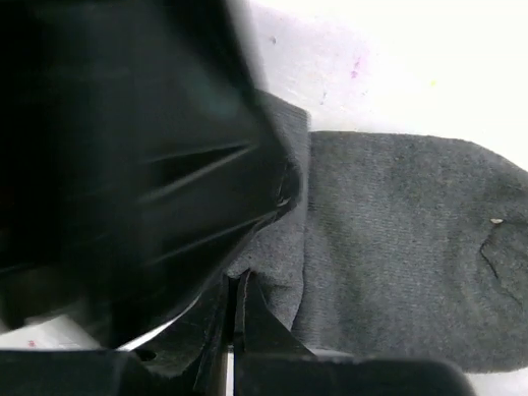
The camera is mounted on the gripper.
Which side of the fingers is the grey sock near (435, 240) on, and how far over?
3.0 inches to the right.
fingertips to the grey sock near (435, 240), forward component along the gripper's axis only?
0.6 inches.
